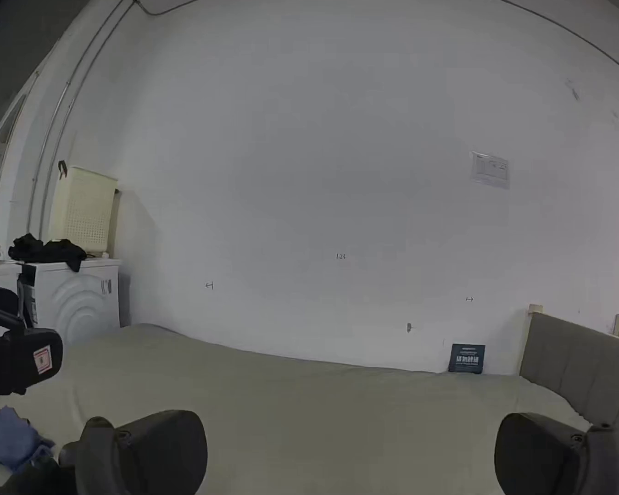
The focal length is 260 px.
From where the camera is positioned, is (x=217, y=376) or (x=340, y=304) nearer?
(x=217, y=376)

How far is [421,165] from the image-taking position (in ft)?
3.594

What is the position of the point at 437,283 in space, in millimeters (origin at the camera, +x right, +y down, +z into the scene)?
(560, 148, 1042)

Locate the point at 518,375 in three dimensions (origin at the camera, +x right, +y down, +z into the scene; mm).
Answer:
(958, 573, 828)

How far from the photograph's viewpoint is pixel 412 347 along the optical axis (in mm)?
1040

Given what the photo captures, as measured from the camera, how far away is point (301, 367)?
96.4 cm

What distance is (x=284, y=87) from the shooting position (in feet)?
4.166

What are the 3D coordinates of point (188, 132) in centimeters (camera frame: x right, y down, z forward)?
(-72.6, -68.7, 137.3)

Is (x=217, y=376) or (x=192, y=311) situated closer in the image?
(x=217, y=376)

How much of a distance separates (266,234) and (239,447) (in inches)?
35.79

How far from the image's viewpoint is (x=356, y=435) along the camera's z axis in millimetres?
527

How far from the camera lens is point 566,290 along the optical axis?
2.887 ft

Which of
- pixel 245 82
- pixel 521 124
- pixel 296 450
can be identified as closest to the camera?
pixel 296 450

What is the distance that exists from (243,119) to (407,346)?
1404mm

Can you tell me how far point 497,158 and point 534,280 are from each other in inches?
25.31

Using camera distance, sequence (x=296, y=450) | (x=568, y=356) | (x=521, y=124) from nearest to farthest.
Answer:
(x=296, y=450) → (x=568, y=356) → (x=521, y=124)

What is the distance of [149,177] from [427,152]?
155.3 centimetres

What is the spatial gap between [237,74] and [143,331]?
4.927ft

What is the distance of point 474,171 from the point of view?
1042mm

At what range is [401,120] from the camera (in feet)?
3.709

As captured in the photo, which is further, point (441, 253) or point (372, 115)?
point (372, 115)

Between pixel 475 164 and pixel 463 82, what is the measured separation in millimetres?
515

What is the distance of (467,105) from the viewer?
1.067 metres
